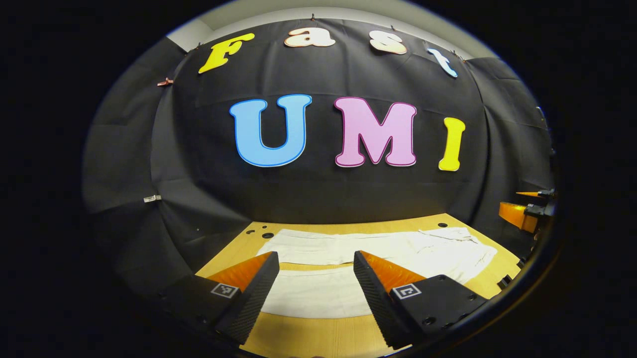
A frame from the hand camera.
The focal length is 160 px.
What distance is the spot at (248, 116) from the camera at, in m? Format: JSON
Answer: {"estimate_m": 0.461}
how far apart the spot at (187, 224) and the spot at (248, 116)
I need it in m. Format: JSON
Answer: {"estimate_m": 0.598}
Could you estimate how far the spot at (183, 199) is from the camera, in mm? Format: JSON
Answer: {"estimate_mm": 514}
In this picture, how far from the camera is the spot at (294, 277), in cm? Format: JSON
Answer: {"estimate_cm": 34.0}
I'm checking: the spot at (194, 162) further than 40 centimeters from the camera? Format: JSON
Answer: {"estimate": true}
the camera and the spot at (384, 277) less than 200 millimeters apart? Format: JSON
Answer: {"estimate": true}
